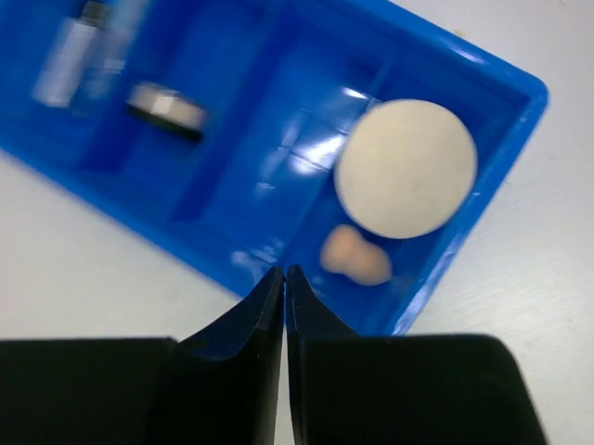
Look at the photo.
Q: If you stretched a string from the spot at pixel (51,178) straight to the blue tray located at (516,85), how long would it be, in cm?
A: about 28.7 centimeters
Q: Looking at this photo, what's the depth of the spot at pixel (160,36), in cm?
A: about 27.3 centimeters
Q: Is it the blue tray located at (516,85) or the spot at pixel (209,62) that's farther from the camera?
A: the spot at pixel (209,62)
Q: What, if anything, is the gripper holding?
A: The gripper does not appear to be holding anything.
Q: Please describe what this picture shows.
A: The picture shows a blue compartmented tray holding a few small objects, including a pale rounded disc, on a light surface, with dark gripper fingers at the bottom edge.
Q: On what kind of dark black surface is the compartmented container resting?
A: The surface beneath the container is not black; it is a light, whitish colour.
